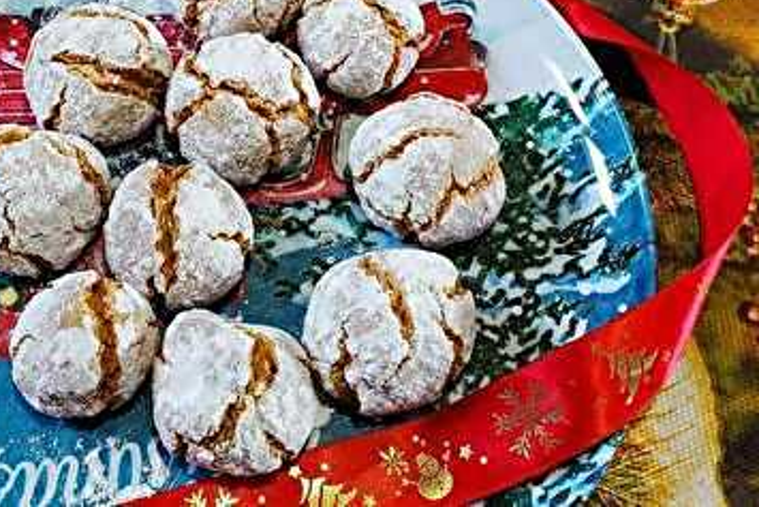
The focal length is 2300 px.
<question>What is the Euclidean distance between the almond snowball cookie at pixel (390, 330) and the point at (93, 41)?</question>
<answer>11.9 cm</answer>
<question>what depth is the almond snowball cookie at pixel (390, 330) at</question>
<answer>59.7 cm</answer>
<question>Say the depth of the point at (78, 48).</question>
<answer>64.2 cm</answer>
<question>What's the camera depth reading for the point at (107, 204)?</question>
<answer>62.8 cm</answer>
